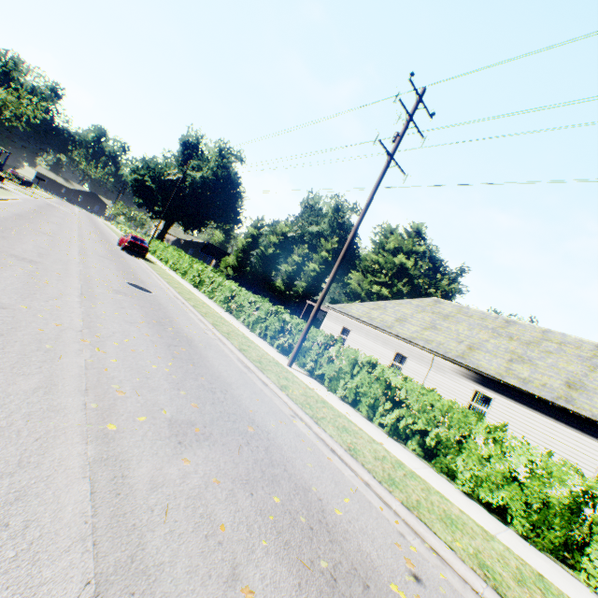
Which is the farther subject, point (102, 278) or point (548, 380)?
point (548, 380)

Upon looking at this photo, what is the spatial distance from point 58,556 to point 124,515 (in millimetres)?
552

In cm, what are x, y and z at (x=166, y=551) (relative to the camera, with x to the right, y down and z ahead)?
(-109, 209, 247)

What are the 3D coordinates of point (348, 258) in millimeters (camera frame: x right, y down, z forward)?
(11693, -9507, 69938)

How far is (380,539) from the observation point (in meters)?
3.99

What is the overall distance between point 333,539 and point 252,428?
222 centimetres

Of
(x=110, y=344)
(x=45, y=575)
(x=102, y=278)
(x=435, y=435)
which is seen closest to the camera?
(x=45, y=575)

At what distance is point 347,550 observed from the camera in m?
3.48

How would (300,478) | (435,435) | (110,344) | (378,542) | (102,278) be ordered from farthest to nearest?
1. (102,278)
2. (435,435)
3. (110,344)
4. (300,478)
5. (378,542)

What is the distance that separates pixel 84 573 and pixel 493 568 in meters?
5.35

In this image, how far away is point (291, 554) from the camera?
9.99 feet

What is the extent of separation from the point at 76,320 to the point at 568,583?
10289mm

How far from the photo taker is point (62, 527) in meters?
2.27

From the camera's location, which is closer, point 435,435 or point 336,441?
point 336,441

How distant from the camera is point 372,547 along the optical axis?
3.76 meters

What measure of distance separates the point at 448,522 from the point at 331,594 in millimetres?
3385

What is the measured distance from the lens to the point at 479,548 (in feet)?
15.7

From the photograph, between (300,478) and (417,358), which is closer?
(300,478)

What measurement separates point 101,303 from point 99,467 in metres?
6.49

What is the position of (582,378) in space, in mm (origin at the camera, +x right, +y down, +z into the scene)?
(13567, 3822, 14305)

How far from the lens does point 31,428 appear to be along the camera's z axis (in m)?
3.03

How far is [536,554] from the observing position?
5590 mm

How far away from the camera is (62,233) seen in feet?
59.5
